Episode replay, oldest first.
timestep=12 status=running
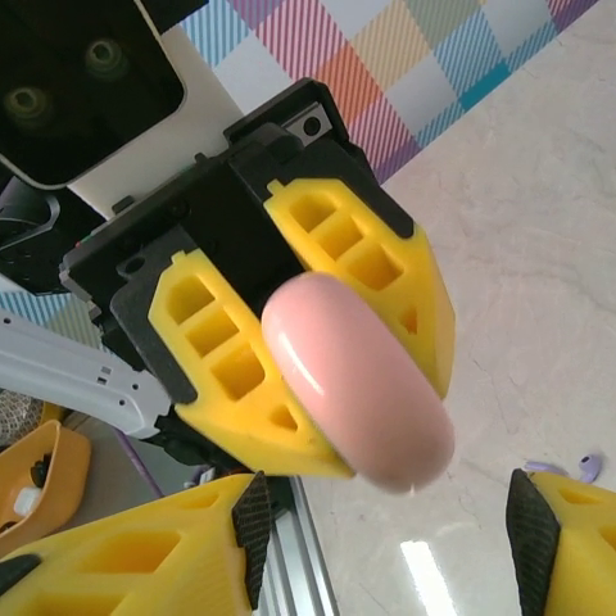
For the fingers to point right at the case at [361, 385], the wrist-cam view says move up.
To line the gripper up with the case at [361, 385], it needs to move four millimetres to the left.
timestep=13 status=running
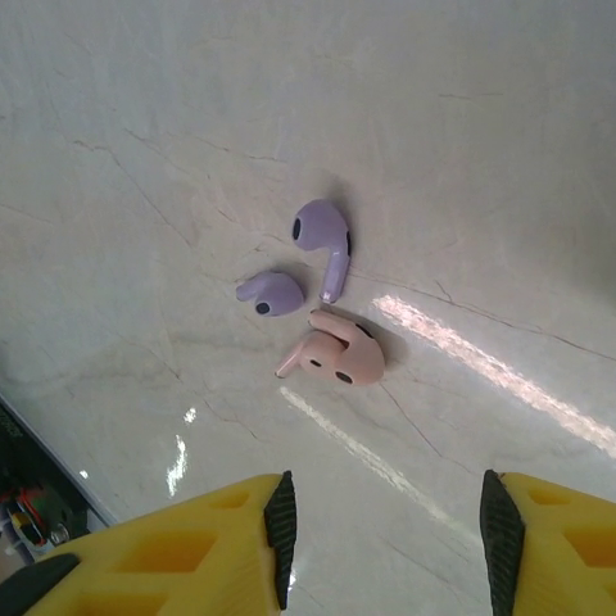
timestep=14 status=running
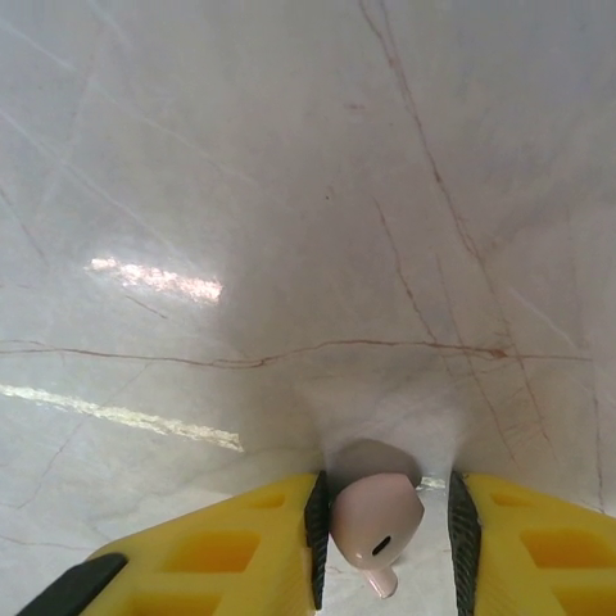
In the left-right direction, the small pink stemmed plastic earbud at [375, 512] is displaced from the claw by two millimetres to the left.
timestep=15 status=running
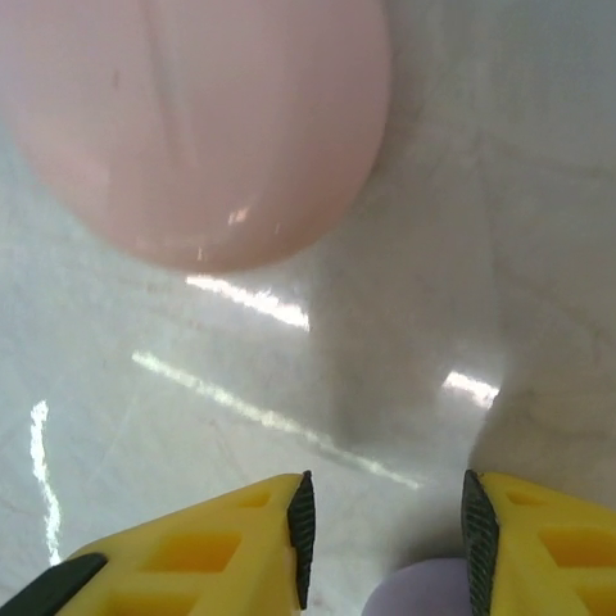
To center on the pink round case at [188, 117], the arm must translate left.
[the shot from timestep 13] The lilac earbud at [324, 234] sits eighty-one millimetres from the gripper's fingertips.
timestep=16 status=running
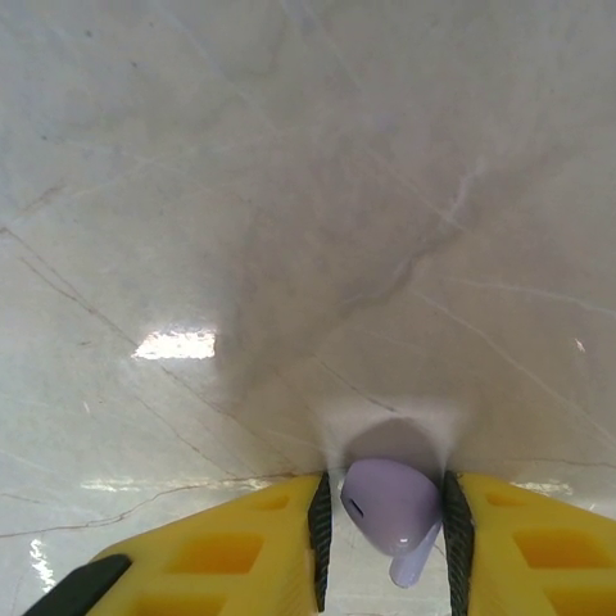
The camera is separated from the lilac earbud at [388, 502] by eighty-four millimetres.
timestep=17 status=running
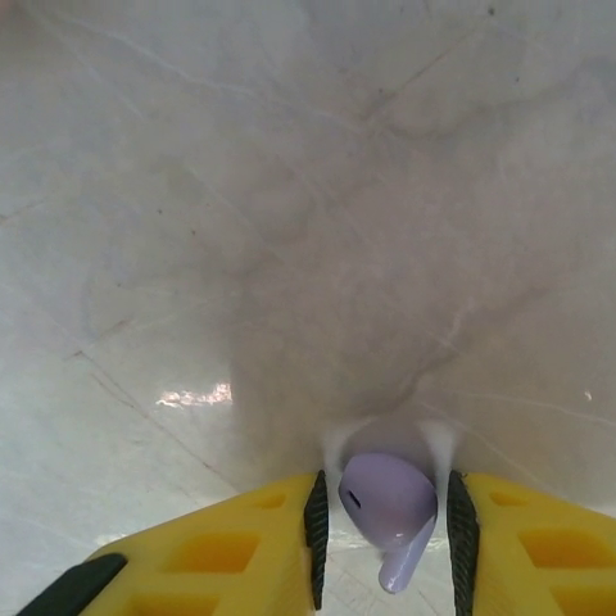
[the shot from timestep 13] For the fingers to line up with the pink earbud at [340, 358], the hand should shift fourteen millimetres to the left.
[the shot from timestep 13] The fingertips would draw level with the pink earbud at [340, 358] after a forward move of sixty-six millimetres.
